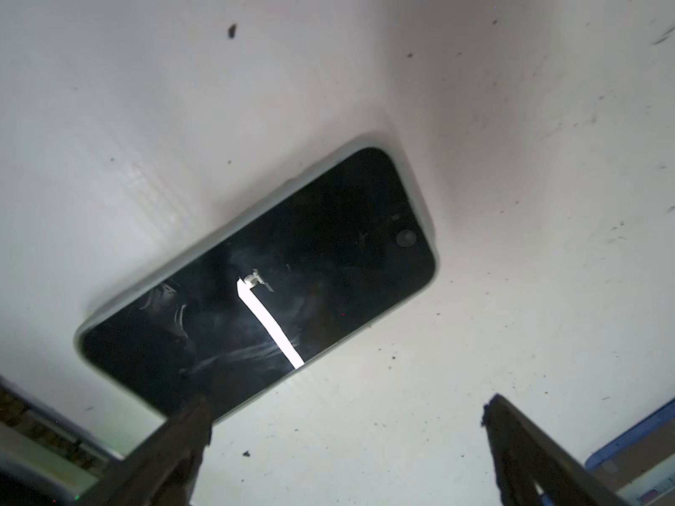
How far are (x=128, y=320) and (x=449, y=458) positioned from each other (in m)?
0.23

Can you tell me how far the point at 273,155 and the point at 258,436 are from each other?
148 millimetres

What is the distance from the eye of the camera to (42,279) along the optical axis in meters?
0.11

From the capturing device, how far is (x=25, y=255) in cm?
10.9

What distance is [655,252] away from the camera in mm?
182

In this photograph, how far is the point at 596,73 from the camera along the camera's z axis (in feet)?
0.42

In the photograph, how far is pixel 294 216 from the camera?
0.11 metres

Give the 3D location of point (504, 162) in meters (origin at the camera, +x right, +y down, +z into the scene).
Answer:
(0.081, -0.041, 0.135)

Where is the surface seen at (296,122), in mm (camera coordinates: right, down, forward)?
(-16, -48, 110)

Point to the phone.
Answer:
(257, 281)

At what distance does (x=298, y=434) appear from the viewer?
17.6 cm

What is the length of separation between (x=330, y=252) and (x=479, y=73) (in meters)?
0.10

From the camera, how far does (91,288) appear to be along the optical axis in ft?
0.39

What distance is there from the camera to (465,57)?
0.11 metres

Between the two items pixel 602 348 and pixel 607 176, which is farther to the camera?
pixel 602 348

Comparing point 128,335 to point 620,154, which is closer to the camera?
point 128,335

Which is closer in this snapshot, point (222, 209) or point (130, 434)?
point (222, 209)

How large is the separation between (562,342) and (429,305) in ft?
0.39
